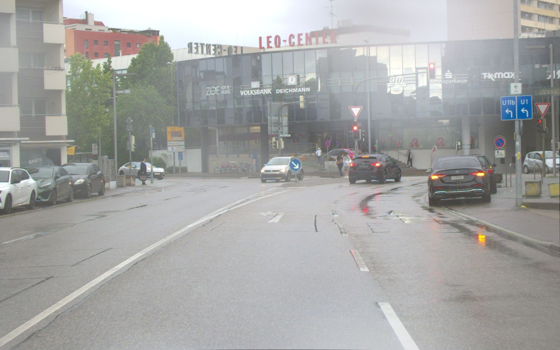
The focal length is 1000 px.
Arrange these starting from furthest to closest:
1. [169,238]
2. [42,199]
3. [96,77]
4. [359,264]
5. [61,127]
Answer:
[96,77] → [61,127] → [42,199] → [169,238] → [359,264]

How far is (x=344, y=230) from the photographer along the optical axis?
20349 millimetres

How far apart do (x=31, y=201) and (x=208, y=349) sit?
2605 cm

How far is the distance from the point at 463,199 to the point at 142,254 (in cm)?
1362

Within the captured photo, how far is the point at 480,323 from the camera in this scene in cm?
929

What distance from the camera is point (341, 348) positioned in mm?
7895

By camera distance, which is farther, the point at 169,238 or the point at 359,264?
the point at 169,238

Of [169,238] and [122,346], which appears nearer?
[122,346]

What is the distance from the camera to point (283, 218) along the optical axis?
2426 centimetres

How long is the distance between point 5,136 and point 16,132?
872mm

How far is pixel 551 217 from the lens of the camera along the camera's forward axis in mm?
23252

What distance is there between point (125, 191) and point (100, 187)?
3534mm

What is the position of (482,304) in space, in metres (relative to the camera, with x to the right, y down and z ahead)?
(2.12, 1.37, 10.36)

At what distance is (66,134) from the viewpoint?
200ft

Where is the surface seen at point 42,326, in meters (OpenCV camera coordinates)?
(-2.10, 1.38, 8.92)

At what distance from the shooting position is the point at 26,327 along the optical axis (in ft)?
28.7

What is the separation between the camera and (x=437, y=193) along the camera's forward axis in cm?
2897

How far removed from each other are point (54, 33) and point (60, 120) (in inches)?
204

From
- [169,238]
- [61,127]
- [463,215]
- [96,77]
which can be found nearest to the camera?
[169,238]

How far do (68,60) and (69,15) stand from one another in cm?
271

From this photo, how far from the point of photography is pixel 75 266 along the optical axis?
1386cm

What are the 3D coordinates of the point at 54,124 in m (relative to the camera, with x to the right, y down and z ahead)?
(-13.38, -2.81, 59.67)
